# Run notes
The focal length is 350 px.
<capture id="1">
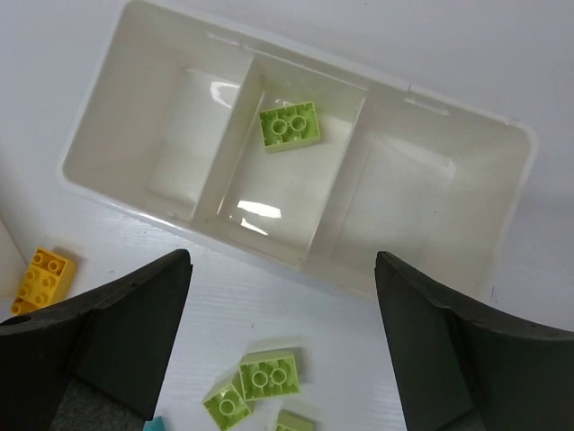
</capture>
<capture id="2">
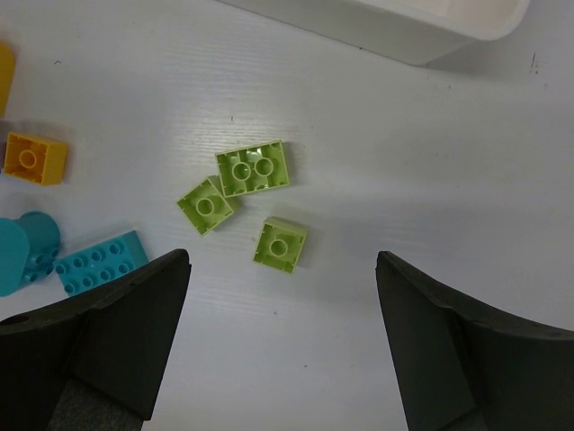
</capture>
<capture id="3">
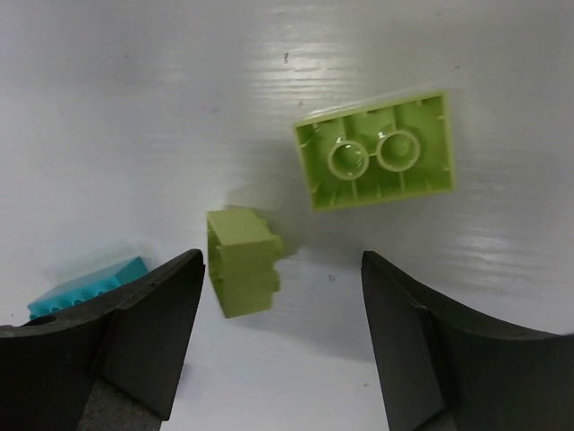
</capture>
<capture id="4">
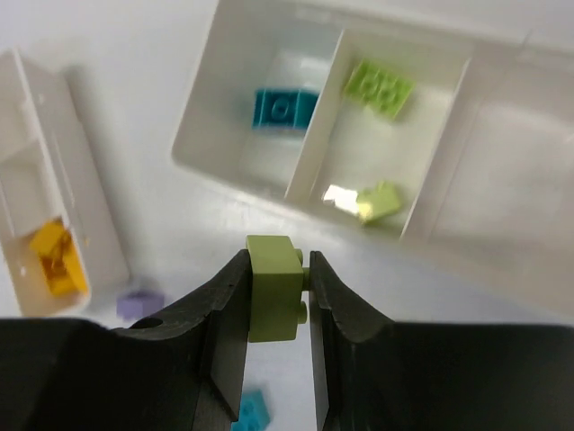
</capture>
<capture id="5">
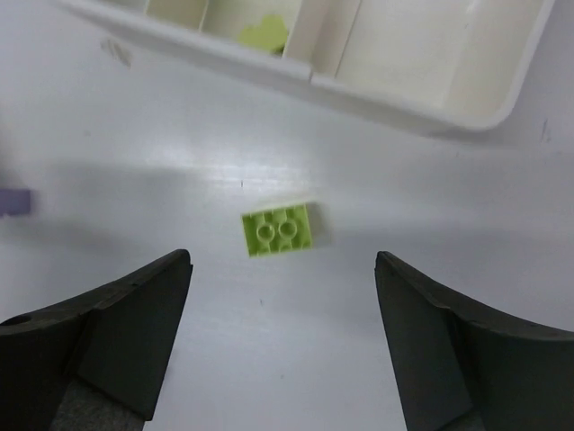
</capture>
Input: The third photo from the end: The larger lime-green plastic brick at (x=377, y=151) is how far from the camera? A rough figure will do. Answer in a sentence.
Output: The larger lime-green plastic brick at (x=377, y=151) is at a depth of 0.11 m.
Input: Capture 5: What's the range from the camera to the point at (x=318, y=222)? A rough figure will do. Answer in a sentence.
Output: The point at (x=318, y=222) lies at roughly 0.26 m from the camera.
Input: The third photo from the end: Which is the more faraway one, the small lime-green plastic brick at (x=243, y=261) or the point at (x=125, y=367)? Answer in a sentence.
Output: Of the small lime-green plastic brick at (x=243, y=261) and the point at (x=125, y=367), the one sitting further away is the small lime-green plastic brick at (x=243, y=261).
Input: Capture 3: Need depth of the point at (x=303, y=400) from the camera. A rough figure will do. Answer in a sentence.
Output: Relative to the camera, the point at (x=303, y=400) sits at a depth of 0.19 m.
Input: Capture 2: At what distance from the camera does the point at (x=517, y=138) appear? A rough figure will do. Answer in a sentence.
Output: The point at (x=517, y=138) is at a depth of 0.24 m.
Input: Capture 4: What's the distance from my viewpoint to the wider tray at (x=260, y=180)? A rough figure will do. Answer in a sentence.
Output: The camera's distance to the wider tray at (x=260, y=180) comes out to 0.33 m.
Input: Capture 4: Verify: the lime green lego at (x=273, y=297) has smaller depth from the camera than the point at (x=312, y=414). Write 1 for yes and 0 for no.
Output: 1
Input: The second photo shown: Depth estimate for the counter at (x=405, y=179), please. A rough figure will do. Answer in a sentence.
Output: The camera is separated from the counter at (x=405, y=179) by 0.26 m.
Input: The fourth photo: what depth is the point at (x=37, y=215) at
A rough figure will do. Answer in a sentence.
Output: Along the camera's viewing axis, the point at (x=37, y=215) is 0.39 m out.
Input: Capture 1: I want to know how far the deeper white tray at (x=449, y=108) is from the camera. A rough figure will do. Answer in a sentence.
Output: The deeper white tray at (x=449, y=108) lies at roughly 0.23 m from the camera.
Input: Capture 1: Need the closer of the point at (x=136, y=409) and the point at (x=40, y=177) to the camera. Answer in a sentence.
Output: Of the point at (x=136, y=409) and the point at (x=40, y=177), the camera is closer to the point at (x=136, y=409).
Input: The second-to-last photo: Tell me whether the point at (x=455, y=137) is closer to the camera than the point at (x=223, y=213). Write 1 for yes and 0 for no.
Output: 1
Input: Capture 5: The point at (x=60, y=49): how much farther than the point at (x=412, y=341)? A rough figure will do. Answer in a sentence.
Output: The point at (x=60, y=49) is farther from the camera than the point at (x=412, y=341) by 0.19 m.
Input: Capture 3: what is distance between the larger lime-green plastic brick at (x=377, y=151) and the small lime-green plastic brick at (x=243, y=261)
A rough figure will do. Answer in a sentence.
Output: The 3D distance between the larger lime-green plastic brick at (x=377, y=151) and the small lime-green plastic brick at (x=243, y=261) comes to 0.06 m.
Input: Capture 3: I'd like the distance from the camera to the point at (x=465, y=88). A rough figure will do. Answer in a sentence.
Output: The range from the camera to the point at (x=465, y=88) is 0.12 m.
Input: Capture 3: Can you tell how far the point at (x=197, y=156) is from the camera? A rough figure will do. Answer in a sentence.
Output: Seen from the camera, the point at (x=197, y=156) lies at a depth of 0.15 m.
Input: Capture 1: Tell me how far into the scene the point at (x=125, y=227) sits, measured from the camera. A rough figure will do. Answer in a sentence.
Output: The camera sees the point at (x=125, y=227) at a depth of 0.33 m.
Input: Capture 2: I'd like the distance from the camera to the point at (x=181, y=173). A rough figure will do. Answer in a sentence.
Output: The point at (x=181, y=173) lies at roughly 0.27 m from the camera.
